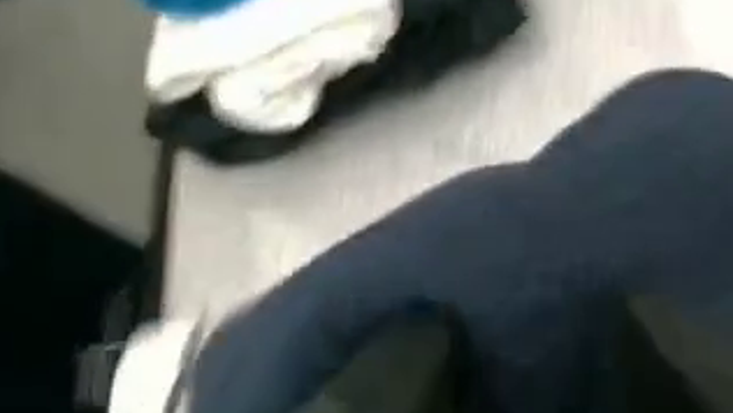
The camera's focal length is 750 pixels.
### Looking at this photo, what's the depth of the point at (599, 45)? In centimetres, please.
51.6 cm

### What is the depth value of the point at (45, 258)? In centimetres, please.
65.3 cm

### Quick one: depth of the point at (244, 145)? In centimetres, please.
59.7 cm

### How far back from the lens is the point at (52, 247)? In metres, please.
0.662 m

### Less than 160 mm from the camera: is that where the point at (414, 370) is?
yep

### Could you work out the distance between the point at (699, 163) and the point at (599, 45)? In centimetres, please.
43.5 cm

